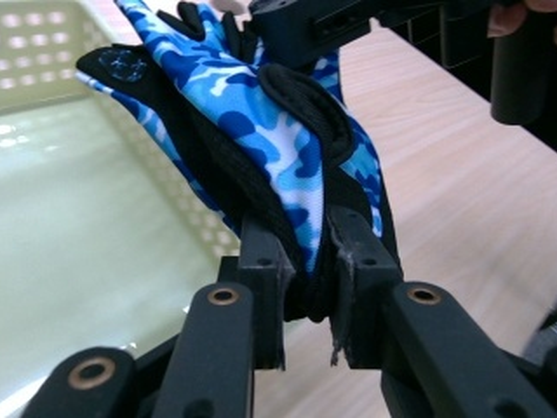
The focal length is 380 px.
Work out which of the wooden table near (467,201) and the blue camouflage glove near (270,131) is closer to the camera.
The blue camouflage glove

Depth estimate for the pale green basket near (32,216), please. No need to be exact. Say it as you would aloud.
Twenty-five centimetres

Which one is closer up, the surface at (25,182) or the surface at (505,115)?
The surface at (505,115)

